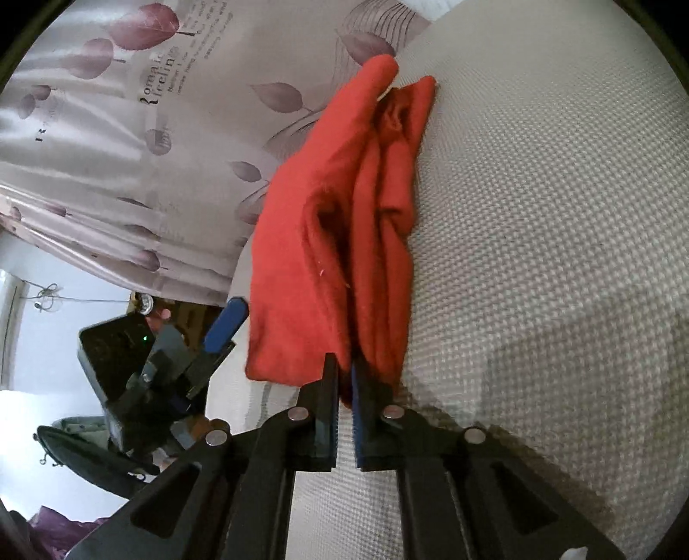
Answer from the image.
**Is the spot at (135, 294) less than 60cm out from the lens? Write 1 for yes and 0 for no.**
0

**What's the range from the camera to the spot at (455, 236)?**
around 11.1cm

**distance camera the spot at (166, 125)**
around 36.5cm

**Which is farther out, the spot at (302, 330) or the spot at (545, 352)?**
the spot at (302, 330)

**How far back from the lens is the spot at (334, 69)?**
around 28.3cm

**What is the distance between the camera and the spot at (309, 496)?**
around 14.0cm

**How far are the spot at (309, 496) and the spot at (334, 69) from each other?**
around 48.3cm

